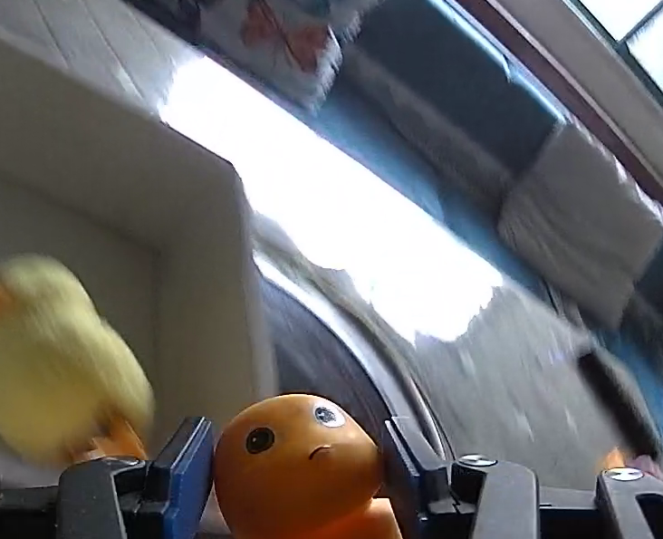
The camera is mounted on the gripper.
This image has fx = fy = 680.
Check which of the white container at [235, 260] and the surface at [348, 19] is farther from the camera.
My answer is the surface at [348, 19].
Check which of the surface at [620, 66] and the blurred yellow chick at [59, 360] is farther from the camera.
My answer is the surface at [620, 66].
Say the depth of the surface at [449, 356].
51.7 centimeters.
